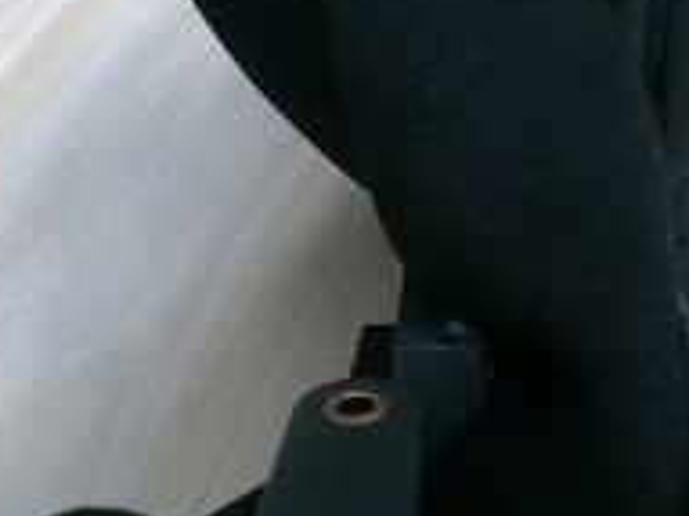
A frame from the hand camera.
Would you say point (557,279) lies more than 16 cm from where the camera is?
Answer: Nope
Judging by depth only, is point (189,52) nearer to the viewer than the glove at pixel (510,106)?
Answer: Nope
distance camera point (506,66)
Answer: Somewhere near 8.3 cm.
Relative to the camera, is point (431,19) farther off than point (124,405)?
Answer: Nope
